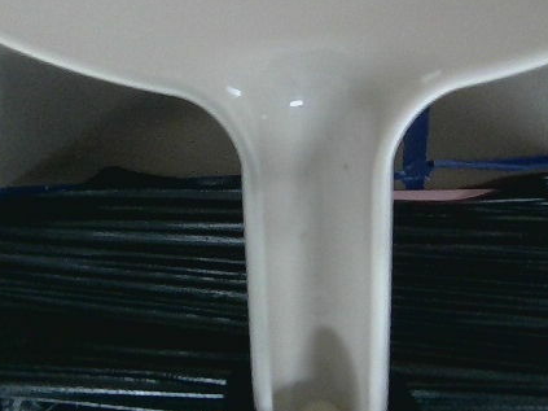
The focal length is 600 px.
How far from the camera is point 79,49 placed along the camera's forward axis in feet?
0.43

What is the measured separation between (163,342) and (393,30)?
0.13 meters

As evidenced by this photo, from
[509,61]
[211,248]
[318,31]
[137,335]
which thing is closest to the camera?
[509,61]

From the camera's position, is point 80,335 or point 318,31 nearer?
point 318,31

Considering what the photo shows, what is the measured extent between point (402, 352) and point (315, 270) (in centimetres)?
8.1

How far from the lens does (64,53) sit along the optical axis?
12.9cm

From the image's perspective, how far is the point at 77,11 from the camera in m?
0.14

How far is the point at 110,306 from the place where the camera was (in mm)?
223

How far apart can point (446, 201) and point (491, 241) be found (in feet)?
0.09

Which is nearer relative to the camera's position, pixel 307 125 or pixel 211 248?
pixel 307 125

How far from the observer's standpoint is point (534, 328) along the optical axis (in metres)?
0.21

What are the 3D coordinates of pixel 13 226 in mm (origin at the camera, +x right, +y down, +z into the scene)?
(-113, 9, 260)

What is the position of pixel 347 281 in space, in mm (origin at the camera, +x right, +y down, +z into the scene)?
(17, 18, 141)

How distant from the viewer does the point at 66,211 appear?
0.26 meters

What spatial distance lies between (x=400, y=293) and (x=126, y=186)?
0.13 metres

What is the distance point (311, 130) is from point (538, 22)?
55mm

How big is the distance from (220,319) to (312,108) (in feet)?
0.34

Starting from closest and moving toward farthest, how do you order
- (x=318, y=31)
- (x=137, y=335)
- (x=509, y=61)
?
(x=509, y=61) → (x=318, y=31) → (x=137, y=335)

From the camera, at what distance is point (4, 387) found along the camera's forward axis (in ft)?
0.67

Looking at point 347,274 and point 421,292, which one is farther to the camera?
point 421,292

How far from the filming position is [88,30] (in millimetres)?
137

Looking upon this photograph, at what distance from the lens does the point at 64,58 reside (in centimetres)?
12.9

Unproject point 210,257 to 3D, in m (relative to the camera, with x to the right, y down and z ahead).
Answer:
(-0.025, 0.020, 0.236)
